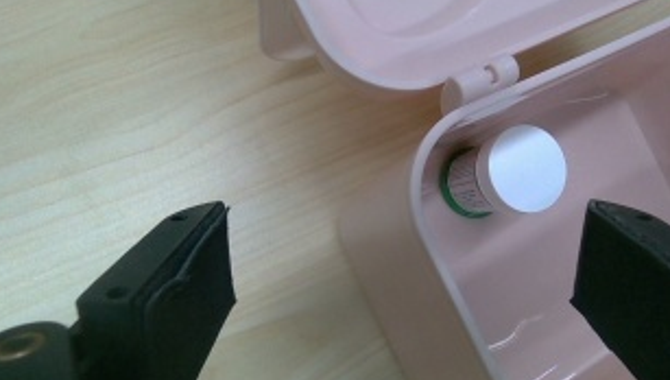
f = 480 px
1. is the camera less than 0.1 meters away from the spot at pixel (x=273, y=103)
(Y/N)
N.
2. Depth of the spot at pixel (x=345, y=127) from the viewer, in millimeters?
256 millimeters.
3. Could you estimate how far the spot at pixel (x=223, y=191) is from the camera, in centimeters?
23.8 centimeters.
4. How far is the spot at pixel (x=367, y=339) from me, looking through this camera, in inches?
9.5 inches.
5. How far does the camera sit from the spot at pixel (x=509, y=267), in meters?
0.259 meters.
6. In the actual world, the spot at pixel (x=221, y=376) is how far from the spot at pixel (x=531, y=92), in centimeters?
18.4 centimeters.
